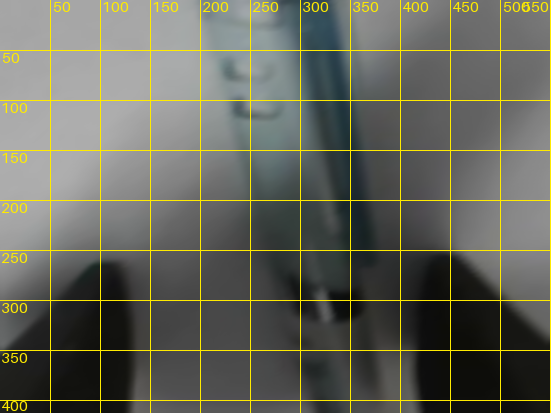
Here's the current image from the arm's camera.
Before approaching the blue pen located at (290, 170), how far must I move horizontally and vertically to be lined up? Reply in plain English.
Lining the jaws up with the blue pen located at (290, 170) requires a translation of 2 mm to the right and 31 mm up.
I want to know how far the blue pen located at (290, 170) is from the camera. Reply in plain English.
The range from the camera to the blue pen located at (290, 170) is 98 mm.
